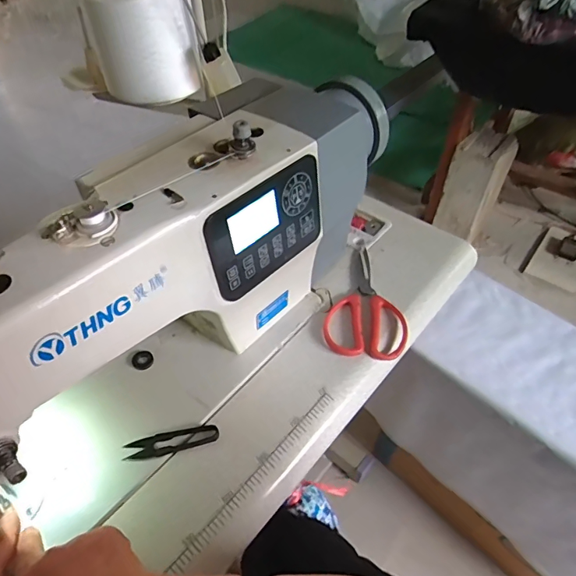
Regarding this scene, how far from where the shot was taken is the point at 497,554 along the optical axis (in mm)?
1005

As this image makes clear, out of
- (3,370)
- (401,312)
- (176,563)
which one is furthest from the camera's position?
(401,312)

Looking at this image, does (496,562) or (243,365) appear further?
(496,562)

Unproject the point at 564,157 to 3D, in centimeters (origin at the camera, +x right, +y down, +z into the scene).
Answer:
(114.8, -53.9, 191.8)

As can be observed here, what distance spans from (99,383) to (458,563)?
3.219 ft

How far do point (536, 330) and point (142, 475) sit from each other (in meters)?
0.73

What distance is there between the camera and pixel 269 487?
0.45 m

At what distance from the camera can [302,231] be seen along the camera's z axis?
1.643 feet

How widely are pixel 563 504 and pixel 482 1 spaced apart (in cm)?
133.2

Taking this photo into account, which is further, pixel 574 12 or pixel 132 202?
pixel 574 12

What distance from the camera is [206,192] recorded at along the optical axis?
1.301ft

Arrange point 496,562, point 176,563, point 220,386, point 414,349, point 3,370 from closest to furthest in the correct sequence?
point 3,370
point 176,563
point 220,386
point 414,349
point 496,562

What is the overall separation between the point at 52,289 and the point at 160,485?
23.4 cm

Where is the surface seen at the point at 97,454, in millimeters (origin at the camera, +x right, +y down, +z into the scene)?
(-199, 174, 465)

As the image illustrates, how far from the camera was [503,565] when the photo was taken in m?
1.01

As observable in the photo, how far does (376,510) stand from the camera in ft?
3.69

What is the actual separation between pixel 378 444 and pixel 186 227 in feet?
3.20

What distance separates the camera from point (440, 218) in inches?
69.08

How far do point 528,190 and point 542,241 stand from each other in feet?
0.96

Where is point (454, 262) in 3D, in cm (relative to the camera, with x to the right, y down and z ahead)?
(24.7, -3.8, 67.5)

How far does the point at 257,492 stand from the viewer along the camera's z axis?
0.45 meters

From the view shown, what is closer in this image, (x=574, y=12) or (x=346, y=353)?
(x=346, y=353)

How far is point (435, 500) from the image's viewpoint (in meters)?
1.10
